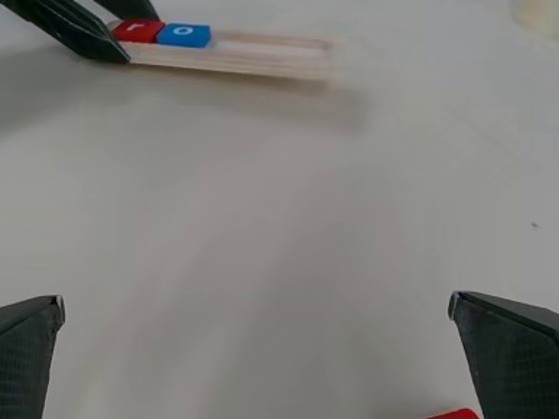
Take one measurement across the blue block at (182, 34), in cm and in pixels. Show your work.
Real size: about 3.7 cm
Endpoints: (158, 33), (210, 37)
Size in pixels = sqrt((210 - 158)^2 + (37 - 33)^2) = 52 px
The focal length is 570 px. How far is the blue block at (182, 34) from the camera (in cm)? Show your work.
Depth = focal length * real size / size in pixels = 570 * 3.7 / 52 = 40.6 cm
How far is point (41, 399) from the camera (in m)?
0.093
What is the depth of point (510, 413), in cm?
8.4
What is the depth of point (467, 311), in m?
0.098
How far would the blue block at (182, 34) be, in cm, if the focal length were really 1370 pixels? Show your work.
Depth = focal length * real size / size in pixels = 1370 * 3.7 / 52 = 97.5 cm
